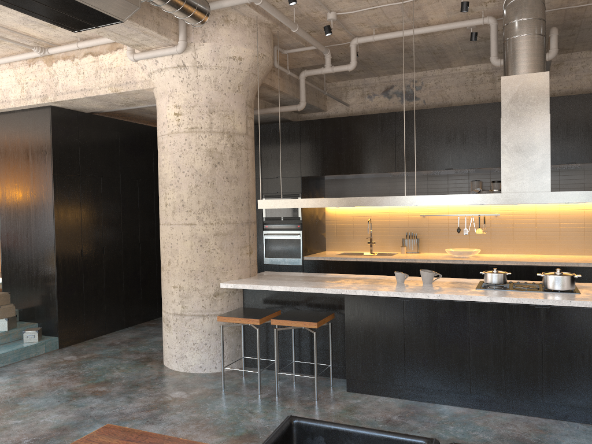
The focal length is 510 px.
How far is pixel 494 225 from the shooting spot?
766 centimetres

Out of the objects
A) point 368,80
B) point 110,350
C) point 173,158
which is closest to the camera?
point 173,158

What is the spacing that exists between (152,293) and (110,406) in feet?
11.8

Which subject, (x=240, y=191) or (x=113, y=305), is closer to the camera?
(x=240, y=191)

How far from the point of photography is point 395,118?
7.19 meters

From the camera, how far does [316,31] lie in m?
6.11

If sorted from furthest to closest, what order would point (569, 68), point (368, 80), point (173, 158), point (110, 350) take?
point (368, 80) → point (569, 68) → point (110, 350) → point (173, 158)

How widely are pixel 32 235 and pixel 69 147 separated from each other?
121cm

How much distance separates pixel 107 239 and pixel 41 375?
2229 mm

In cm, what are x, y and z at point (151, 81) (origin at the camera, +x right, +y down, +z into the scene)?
(-155, -150, 549)

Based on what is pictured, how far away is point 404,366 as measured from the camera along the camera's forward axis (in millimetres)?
4476

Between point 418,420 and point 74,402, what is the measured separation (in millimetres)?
2998

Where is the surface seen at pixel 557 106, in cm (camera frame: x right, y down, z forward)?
(325, -144, 637)

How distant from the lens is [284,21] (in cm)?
511

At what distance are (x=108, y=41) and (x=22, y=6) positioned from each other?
2.32m

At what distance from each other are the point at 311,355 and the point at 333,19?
3.54 metres

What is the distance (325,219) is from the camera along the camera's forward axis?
28.7ft

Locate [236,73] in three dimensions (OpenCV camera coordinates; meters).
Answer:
(-0.62, -1.54, 5.33)

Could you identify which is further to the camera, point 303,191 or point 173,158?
point 303,191

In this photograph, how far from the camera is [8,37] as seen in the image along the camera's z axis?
5684mm

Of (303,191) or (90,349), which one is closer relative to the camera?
(90,349)

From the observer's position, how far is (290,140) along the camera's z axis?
7.86 meters

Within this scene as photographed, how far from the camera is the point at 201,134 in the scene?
5278 mm
